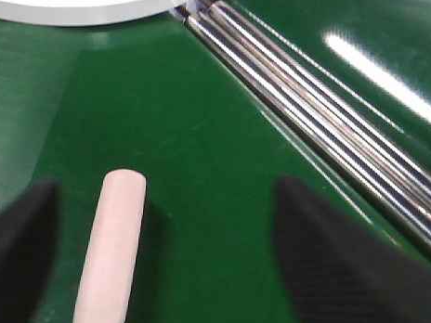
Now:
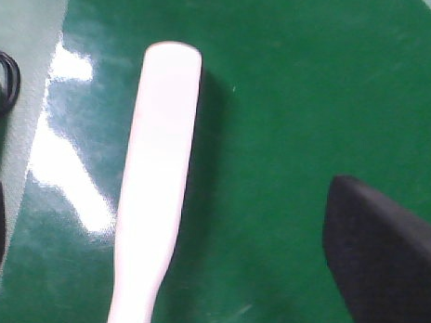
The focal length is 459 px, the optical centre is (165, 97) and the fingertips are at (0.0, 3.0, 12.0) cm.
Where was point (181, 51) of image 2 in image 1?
[132, 174]
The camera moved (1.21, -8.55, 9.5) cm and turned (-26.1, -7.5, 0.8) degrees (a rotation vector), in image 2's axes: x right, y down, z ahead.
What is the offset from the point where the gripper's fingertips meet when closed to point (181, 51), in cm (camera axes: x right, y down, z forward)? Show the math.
Match in image 1: (132, 174)
Lens distortion: small
Without the rotation = (132, 174) rotated by (26.1, 7.5, -0.8) degrees = (193, -40)
Parallax in y = -40 − 51 = -91 px
Pixels from centre = -40 − 97 = -137 px
Depth = (focal length × move down − pixels from centre × move ahead) / parallax = (459 × (-8.55) − (-137) × 9.5) / (-91) = (-3924.45 − (-1301.5)) / (-91) = -2622.95 / (-91) = 28.8 cm
Right of the camera = (x − centre x) × depth / focal length = (181 − 165) × 28.8 / 459 = 1.0 cm
Down from the camera = (y − centre y) × depth / focal length = (51 − 97) × 28.8 / 459 = -2.9 cm
From the fingertips = (right, down, depth) − fingertips = (1.0, -2.9, 28.8) − (0.0, 3.0, 12.0) = (1.0, -5.9, 16.8) cm
Between the fingers? no
